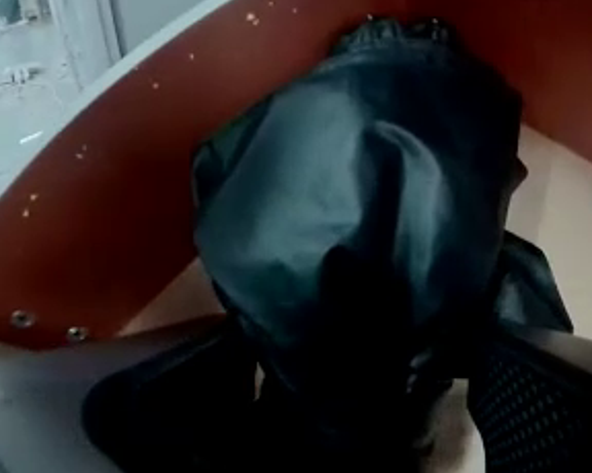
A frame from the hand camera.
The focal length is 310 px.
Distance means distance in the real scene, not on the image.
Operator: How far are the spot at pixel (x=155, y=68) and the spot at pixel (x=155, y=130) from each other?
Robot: ~2.5 cm
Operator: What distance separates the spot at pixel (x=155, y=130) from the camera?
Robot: ~11.9 cm
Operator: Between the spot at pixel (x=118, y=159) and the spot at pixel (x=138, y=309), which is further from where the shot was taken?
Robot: the spot at pixel (x=138, y=309)
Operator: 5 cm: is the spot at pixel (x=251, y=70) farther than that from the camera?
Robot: yes
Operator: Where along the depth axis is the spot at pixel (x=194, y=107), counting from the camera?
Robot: ~12.3 cm
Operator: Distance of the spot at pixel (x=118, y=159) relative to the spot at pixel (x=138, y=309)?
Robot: ~9.0 cm
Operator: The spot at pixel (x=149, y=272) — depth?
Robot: ~16.2 cm
